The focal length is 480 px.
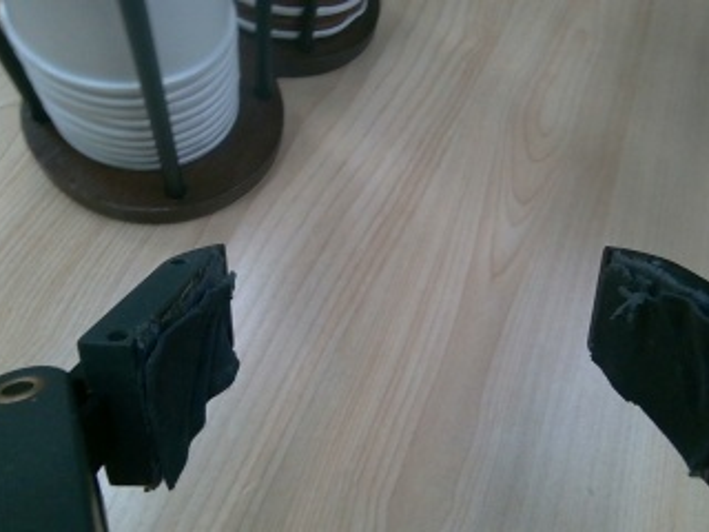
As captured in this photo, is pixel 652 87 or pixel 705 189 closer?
pixel 705 189

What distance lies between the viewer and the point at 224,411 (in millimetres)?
174

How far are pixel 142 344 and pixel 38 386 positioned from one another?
14mm

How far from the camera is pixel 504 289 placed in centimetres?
21.6

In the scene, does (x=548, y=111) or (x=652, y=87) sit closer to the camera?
(x=548, y=111)

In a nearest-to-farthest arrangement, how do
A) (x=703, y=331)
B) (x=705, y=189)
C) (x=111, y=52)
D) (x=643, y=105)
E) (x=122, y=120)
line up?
1. (x=703, y=331)
2. (x=111, y=52)
3. (x=122, y=120)
4. (x=705, y=189)
5. (x=643, y=105)

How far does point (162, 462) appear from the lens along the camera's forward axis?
7.2 centimetres

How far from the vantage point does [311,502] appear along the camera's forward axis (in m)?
0.166

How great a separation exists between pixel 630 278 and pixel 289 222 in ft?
0.486

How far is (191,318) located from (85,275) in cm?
13.0

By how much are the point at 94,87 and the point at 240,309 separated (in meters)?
0.091

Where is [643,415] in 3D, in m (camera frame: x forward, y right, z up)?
(0.202, 0.124, -0.064)

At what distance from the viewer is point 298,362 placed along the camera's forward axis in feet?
0.610

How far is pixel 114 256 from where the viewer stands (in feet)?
0.625

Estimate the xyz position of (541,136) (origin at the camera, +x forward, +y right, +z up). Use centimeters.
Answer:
(26.1, 10.2, 7.1)

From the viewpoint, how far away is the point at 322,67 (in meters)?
0.246

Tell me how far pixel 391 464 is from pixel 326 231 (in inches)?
3.87

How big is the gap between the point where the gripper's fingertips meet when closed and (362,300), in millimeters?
91

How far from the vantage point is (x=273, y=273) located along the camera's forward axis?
0.199m

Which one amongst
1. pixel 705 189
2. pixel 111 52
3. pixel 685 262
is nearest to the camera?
pixel 111 52

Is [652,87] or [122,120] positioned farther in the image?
[652,87]

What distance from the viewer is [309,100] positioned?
24.1cm

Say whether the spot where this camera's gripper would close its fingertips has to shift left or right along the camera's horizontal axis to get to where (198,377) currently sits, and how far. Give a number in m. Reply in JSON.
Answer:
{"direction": "left", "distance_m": 0.039}

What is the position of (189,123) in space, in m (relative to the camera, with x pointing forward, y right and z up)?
(0.180, -0.062, 0.053)

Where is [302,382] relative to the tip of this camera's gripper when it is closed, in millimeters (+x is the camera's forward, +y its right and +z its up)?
(72, -32, -42)

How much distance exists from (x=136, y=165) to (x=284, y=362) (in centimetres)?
9.7

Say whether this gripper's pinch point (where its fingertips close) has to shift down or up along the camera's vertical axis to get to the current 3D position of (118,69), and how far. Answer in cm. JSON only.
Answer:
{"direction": "up", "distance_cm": 6.3}
